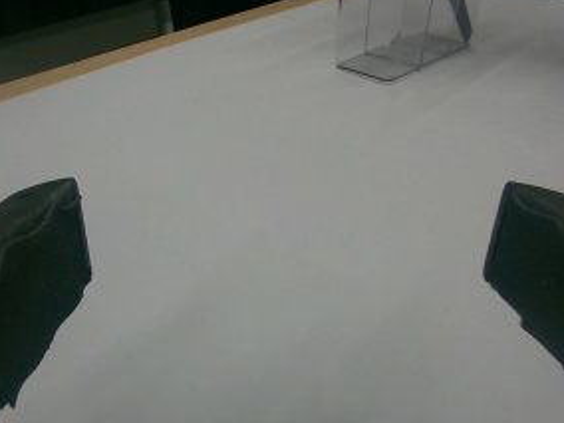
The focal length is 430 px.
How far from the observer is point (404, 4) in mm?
322

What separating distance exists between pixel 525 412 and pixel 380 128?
0.656 feet

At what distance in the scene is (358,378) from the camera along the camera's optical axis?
0.534 feet

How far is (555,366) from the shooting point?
16.7 cm

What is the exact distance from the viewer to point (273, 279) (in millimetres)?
201

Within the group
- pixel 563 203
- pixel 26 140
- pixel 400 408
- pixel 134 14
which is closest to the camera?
pixel 563 203

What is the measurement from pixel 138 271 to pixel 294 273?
0.249 feet

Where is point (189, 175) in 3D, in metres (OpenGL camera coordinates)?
(-0.058, 0.022, -0.266)

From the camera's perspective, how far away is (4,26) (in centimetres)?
154.8

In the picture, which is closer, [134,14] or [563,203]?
[563,203]

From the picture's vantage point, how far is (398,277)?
20.2 centimetres

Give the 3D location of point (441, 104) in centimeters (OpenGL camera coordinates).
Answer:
(11.9, 8.0, -33.2)

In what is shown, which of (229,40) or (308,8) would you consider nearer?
(229,40)

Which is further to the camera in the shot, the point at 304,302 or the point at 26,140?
the point at 26,140

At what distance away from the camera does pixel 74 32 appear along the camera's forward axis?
1.665 meters

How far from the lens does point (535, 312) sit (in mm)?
79

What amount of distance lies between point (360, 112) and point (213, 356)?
22.1 cm

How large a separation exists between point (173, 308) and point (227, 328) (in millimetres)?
27

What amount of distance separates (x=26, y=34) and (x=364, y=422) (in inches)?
72.86

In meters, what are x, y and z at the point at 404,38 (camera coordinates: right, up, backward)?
(0.095, 0.135, -0.343)

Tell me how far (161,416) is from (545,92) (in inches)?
13.99

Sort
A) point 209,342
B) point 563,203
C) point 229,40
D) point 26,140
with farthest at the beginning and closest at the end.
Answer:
point 229,40
point 26,140
point 209,342
point 563,203

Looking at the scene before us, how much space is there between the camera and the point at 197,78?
0.380 m
